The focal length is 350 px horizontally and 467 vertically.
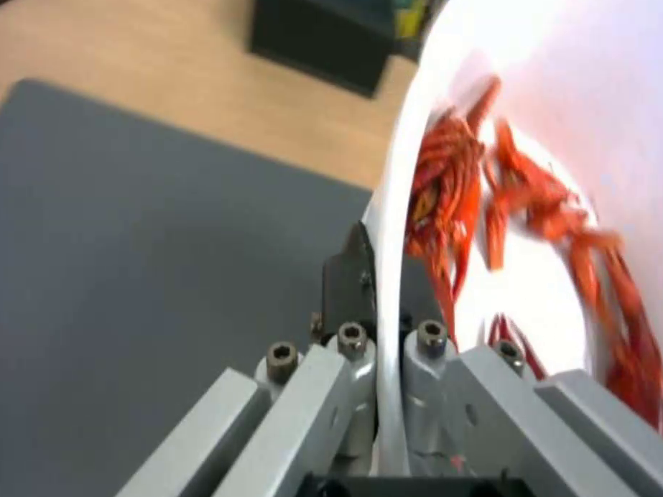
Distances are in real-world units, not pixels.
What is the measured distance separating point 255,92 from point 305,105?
0.236 ft

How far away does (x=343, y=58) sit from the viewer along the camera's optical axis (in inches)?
19.63

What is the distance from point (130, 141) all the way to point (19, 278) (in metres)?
0.148

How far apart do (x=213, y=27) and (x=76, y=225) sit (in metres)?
0.296

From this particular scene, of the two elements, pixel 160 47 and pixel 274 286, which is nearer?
pixel 274 286

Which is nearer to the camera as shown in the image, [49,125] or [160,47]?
[49,125]

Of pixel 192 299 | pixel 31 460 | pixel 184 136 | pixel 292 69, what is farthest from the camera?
pixel 292 69

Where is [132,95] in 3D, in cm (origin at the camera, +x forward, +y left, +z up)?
(41.8, 23.7, 13.7)

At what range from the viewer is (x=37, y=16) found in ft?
1.382

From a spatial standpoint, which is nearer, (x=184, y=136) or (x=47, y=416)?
(x=47, y=416)

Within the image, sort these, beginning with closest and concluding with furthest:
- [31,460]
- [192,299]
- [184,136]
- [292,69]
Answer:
[31,460] → [192,299] → [184,136] → [292,69]

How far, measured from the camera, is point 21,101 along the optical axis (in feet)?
1.210

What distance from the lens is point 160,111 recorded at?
0.422 meters

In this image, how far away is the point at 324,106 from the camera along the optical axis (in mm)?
520

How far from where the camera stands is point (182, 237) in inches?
14.41

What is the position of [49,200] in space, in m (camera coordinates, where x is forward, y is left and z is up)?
(0.337, 0.272, 0.035)

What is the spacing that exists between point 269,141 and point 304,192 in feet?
0.237

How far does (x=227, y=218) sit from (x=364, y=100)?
0.922 ft

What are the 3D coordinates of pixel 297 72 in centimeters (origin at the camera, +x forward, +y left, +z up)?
(53.2, 5.1, 20.0)

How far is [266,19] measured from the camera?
0.463m

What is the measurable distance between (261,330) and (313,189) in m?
0.158

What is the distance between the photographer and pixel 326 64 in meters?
0.504

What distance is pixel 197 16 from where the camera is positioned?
20.14 inches
